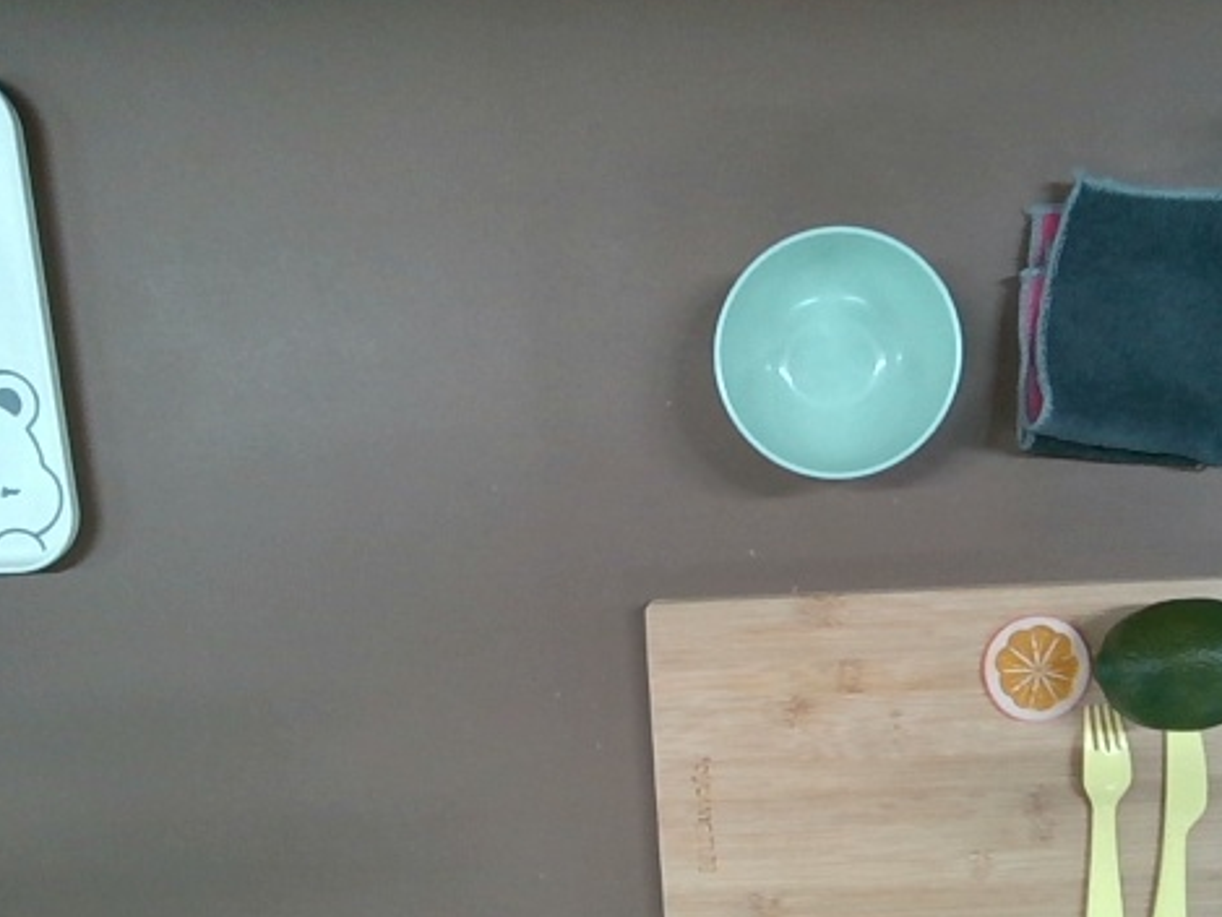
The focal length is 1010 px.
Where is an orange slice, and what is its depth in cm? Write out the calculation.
Location: (1035, 668)
Opposite edges: (1037, 616), (1037, 720)
Apparent size = 720 - 616 = 104 px
Actual size ≈ 5.8 cm
Distance from the camera = focal length × actual size / apparent size = 1010 × 5.8 / 104 = 56.3 cm
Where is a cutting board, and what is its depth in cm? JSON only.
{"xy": [858, 816], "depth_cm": 56.9}
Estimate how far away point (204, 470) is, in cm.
56.6
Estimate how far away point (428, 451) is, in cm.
56.1
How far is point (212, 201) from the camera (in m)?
0.546
